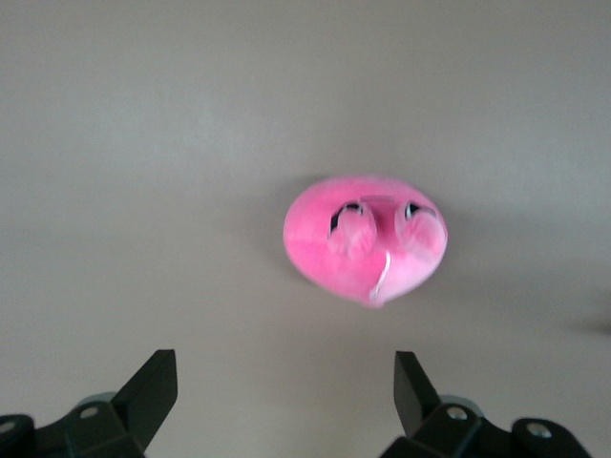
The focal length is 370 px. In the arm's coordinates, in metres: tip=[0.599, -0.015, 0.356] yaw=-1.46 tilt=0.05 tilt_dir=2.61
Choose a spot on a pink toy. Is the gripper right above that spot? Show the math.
Pink toy: pixel (366, 236)
Going straight down, the gripper lands at: (305, 259)
Offset right in the image ≈ 0.057 m
Offset up in the image ≈ 0.038 m
Image right, in the arm's axes = (cos(yaw), sin(yaw)) = (cos(-1.46), sin(-1.46)) = (0.111, -0.994)
Image up, in the arm's axes = (-sin(yaw), cos(yaw)) = (0.994, 0.111)
Move = offset right · image right + offset up · image up = 0.057 · (0.111, -0.994) + 0.038 · (0.994, 0.111) = (0.044, -0.052) m
Target = tip + move = (0.599, -0.015) + (0.044, -0.052) = (0.643, -0.067) m
Length of the move = √(0.044² + (-0.052)²) = 0.068 m
Lined up (within 0.02 m)? 0.068 ≥ 0.02, so no
